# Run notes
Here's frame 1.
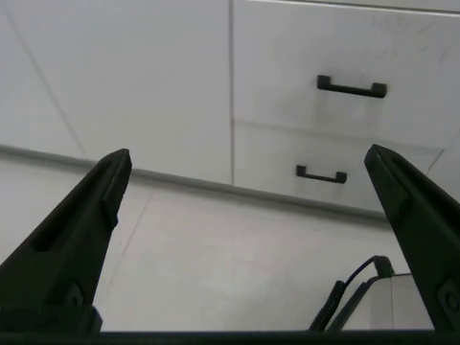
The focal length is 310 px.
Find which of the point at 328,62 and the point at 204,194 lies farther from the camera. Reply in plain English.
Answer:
The point at 204,194 is further away.
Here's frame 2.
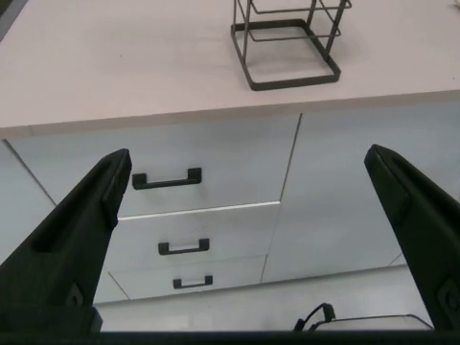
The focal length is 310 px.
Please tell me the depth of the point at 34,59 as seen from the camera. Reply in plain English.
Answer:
It's 44.7 cm away.
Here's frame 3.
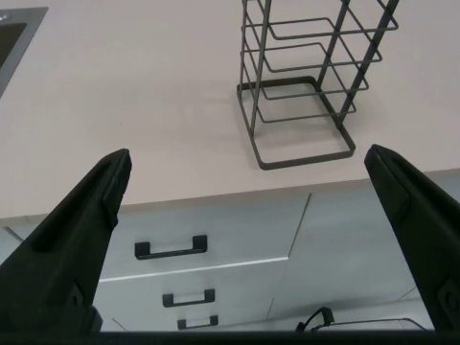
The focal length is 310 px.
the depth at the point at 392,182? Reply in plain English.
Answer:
It's roughly 11.0 cm from the lens.
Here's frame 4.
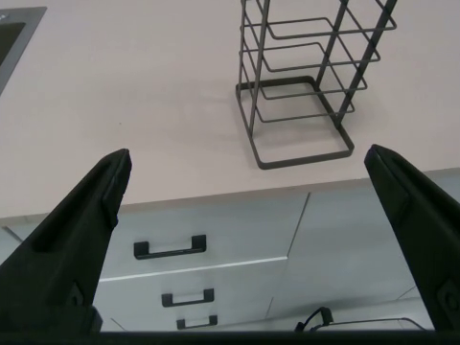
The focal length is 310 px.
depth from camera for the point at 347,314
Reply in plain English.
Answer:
Looks like 96.2 cm.
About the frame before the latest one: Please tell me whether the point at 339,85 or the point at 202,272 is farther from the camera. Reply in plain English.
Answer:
I think the point at 202,272.
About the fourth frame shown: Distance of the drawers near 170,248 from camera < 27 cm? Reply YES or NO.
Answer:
NO
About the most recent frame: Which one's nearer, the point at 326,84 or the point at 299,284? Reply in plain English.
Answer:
The point at 326,84 is closest.
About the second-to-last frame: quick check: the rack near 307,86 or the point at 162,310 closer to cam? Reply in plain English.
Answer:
The rack near 307,86 is closer to the camera.
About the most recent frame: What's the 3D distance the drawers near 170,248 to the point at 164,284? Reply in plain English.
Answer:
Roughly 13.7 cm in a straight line.
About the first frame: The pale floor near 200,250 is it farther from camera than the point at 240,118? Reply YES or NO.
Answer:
YES
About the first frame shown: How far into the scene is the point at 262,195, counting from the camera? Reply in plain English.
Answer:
Around 79.6 cm.
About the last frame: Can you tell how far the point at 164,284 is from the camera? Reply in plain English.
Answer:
Depth: 56.6 cm.
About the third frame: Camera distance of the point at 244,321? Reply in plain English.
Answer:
87.2 cm or so.
